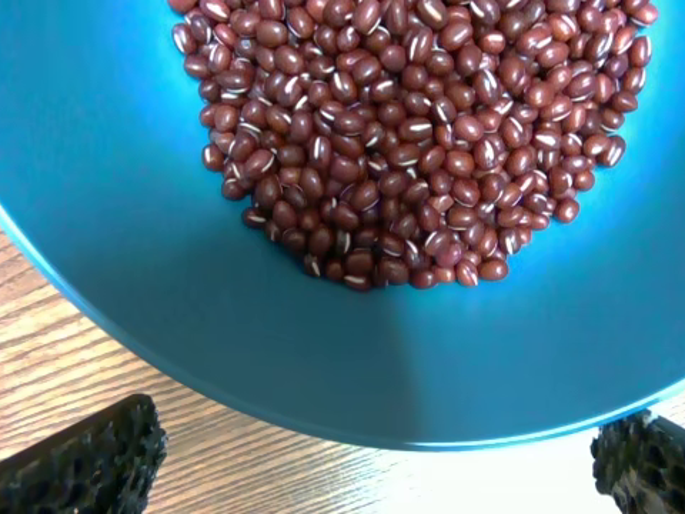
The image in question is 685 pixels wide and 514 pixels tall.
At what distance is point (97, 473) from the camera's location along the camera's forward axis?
0.08 metres

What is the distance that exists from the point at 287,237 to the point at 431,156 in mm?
49

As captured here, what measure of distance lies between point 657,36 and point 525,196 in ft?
0.20

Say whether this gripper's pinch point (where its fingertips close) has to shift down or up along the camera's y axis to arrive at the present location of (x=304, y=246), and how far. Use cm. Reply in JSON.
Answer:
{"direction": "up", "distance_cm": 3.7}

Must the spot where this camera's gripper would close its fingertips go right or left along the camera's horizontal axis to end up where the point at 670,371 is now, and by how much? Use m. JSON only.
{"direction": "right", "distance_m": 0.050}

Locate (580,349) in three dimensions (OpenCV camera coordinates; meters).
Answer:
(0.050, 0.019, 0.093)

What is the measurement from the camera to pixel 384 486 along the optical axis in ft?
0.65

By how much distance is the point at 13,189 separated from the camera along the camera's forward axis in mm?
80

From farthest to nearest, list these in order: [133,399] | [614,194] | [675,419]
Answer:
[675,419], [614,194], [133,399]

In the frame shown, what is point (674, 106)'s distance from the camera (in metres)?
0.12

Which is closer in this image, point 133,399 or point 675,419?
point 133,399

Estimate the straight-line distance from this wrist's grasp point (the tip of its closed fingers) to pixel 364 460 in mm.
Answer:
113

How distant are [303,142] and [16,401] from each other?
15.7 cm

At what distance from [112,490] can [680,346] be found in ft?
0.35

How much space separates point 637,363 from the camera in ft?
0.27

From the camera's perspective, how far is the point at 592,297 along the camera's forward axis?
0.10m

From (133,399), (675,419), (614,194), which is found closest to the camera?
(133,399)

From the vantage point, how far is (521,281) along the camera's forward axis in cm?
12.3

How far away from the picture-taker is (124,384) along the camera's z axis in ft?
0.63

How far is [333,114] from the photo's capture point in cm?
13.6

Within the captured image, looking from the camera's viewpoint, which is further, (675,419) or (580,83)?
(675,419)

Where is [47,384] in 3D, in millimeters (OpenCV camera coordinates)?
(-115, 50, 192)

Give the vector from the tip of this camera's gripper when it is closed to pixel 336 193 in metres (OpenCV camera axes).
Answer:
(-0.010, -0.053, 0.046)

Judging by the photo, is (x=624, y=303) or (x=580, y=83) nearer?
(x=624, y=303)

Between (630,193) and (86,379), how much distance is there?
20.3 cm

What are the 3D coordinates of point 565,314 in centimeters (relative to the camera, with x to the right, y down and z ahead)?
(5.2, 1.4, 10.4)

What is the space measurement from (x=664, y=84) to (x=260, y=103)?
11.6 cm
